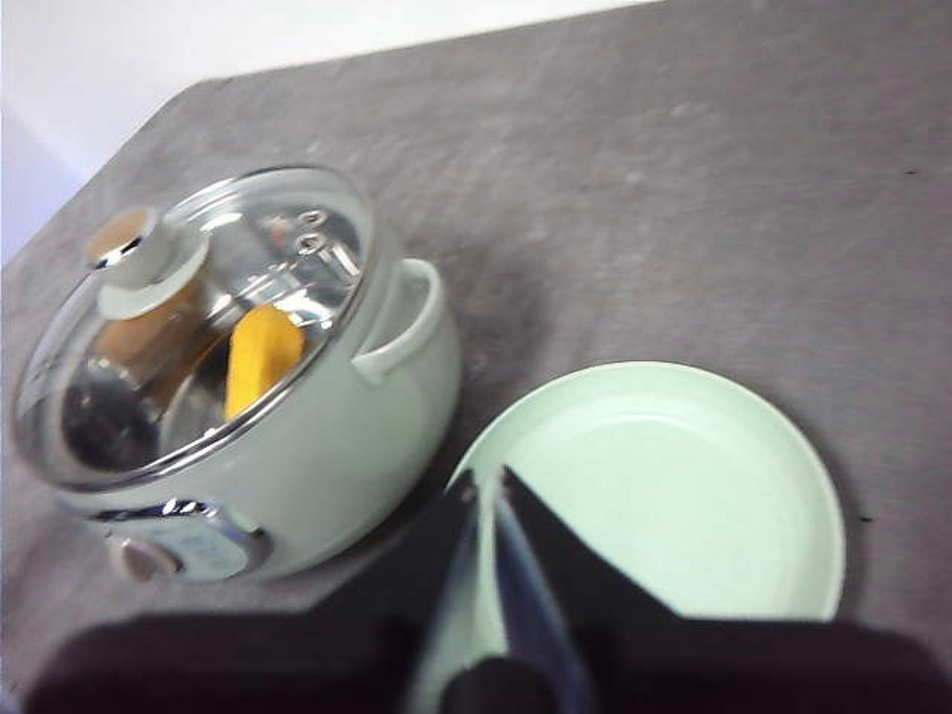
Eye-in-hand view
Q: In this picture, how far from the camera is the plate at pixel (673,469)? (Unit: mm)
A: 360 mm
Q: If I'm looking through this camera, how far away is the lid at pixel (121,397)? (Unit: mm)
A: 425 mm
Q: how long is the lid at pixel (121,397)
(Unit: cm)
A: 23.0 cm
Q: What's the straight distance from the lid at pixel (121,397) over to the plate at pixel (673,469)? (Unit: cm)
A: 33.9 cm
